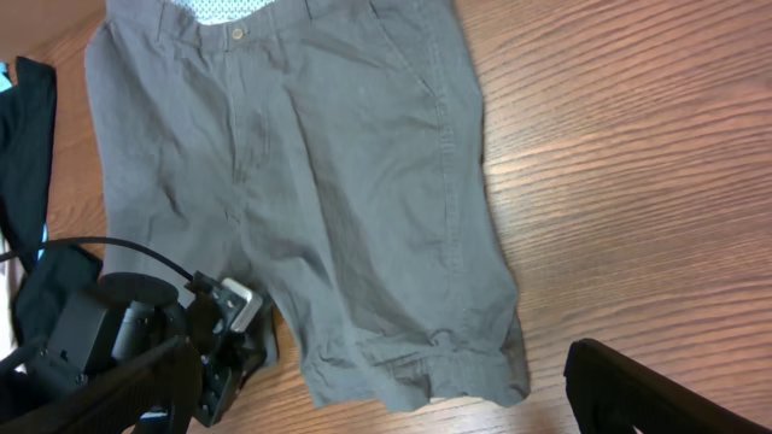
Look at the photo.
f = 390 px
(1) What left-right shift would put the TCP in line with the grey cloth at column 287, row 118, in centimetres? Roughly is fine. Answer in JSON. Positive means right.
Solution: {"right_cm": -12}
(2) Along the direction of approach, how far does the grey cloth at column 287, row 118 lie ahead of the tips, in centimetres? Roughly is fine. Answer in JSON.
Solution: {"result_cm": 40}
